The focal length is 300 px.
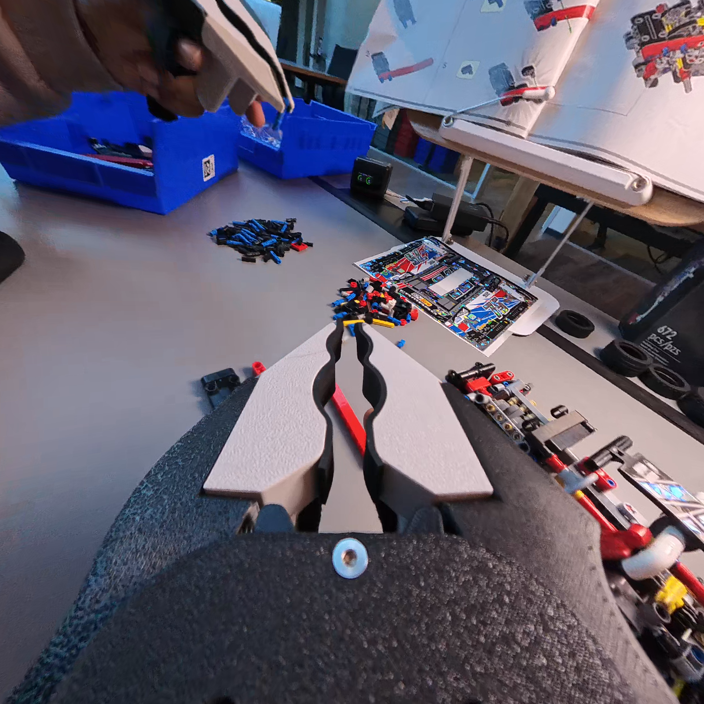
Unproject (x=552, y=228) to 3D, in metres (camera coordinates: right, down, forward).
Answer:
(2.169, -1.331, 3.197)

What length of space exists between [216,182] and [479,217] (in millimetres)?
456

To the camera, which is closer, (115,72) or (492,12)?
(115,72)

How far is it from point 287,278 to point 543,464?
11.42 inches

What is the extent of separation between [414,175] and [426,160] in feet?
2.152

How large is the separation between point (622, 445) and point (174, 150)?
50.7cm

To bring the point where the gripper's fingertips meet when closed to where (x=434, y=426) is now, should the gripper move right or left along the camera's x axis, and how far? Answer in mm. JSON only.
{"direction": "right", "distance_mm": 22}

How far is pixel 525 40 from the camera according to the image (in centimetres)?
27.6

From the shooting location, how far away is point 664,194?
26.2cm

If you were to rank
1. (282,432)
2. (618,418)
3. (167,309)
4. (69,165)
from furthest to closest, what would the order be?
1. (69,165)
2. (618,418)
3. (167,309)
4. (282,432)

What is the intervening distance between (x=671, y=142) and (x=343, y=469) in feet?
1.226

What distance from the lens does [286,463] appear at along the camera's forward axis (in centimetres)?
6.9

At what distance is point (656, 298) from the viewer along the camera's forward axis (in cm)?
37.5

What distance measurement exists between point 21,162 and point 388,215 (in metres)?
0.502

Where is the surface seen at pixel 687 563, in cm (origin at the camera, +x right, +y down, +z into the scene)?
(21.9, 13.8, 19.3)

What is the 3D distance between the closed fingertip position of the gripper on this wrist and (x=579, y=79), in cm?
33.5

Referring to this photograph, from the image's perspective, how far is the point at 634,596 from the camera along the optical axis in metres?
0.153

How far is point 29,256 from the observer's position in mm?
275

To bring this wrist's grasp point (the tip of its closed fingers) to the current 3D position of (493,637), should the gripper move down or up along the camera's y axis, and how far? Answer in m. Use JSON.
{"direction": "down", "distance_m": 0.055}

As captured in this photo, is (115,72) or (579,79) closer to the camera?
(115,72)

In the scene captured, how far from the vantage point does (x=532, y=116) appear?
0.945 ft

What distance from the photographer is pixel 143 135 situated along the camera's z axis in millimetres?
549

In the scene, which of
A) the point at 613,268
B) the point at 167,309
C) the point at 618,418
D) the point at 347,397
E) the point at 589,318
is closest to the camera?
the point at 347,397

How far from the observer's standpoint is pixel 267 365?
0.241 meters

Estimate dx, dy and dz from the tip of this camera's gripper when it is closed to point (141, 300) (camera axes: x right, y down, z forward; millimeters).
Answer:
(-187, -31, 110)

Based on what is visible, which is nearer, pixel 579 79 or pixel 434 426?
pixel 434 426

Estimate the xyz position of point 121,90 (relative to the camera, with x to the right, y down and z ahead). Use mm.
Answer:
(-206, -234, 264)
